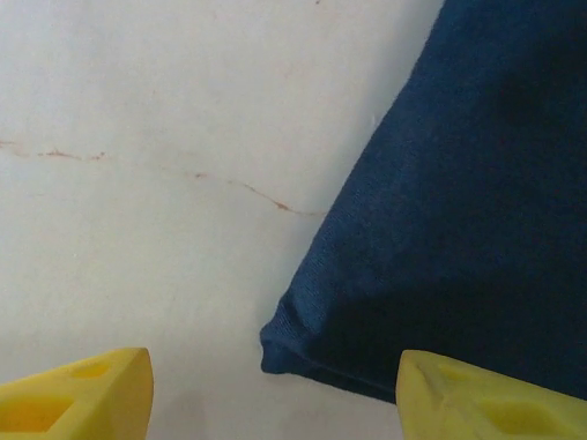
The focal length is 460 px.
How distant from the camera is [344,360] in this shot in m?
0.127

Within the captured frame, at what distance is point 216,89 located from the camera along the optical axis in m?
0.111

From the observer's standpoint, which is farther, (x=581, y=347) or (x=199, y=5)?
(x=581, y=347)

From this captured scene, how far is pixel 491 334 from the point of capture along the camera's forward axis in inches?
5.18

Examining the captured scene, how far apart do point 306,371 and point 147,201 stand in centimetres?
6.5

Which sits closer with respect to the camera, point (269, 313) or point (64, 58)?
point (64, 58)

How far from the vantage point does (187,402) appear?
0.133 meters

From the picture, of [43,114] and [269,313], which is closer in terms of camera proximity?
[43,114]

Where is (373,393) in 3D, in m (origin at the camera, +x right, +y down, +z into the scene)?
(0.024, 0.051, 0.136)

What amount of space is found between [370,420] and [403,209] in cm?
7.2

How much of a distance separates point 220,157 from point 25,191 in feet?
0.160

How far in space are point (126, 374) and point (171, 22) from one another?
0.257 feet

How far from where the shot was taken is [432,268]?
0.124 m

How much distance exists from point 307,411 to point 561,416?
0.086 m

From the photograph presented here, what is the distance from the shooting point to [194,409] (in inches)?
5.28

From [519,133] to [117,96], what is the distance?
10.3 centimetres

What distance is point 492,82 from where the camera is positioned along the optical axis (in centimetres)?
11.4

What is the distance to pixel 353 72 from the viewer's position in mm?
116

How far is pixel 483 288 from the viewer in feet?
0.420

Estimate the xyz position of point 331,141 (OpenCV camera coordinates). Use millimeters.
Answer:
(10, -21, 120)

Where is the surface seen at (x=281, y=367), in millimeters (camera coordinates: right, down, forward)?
(-4, 42, 131)
